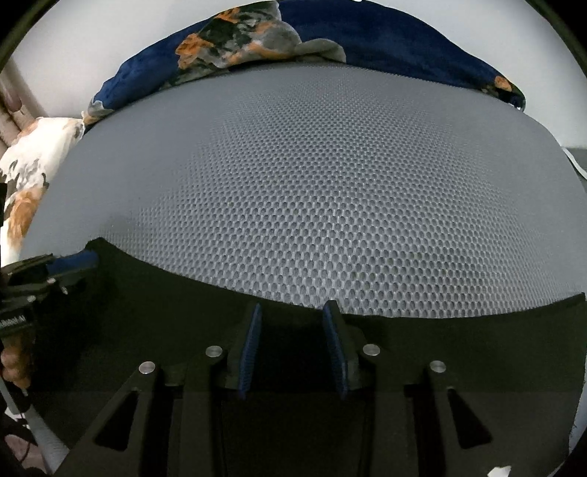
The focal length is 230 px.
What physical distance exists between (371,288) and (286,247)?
60 millimetres

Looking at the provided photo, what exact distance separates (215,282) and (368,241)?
0.344 feet

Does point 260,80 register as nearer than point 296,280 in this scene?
No

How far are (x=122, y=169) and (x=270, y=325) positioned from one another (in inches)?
10.90

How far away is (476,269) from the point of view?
0.123 metres

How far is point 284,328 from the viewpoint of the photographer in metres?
0.121

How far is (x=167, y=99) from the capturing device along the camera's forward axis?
31.0 cm

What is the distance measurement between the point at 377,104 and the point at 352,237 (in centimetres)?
17.5

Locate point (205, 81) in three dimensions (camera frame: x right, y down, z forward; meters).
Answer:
(-0.154, -0.282, 0.313)

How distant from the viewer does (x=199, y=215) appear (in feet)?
0.559

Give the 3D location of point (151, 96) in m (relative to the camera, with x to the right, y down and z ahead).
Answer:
(-0.295, -0.305, 0.343)

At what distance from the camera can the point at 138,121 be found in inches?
11.55

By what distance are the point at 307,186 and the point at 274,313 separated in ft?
0.318

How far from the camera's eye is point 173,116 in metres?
0.267

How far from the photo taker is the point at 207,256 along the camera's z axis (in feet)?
0.505

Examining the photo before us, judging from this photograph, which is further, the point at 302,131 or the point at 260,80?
the point at 260,80

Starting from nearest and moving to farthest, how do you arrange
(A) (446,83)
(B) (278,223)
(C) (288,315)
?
(C) (288,315) < (B) (278,223) < (A) (446,83)

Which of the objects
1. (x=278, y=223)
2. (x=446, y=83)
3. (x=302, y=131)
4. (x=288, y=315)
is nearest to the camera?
(x=288, y=315)

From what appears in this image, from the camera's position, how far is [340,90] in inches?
9.30

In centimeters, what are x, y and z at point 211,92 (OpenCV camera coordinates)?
(-12.5, -22.6, 28.2)

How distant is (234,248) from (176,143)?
0.171m

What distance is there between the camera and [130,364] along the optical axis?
0.376 feet

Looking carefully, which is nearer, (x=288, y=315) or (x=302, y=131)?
(x=288, y=315)
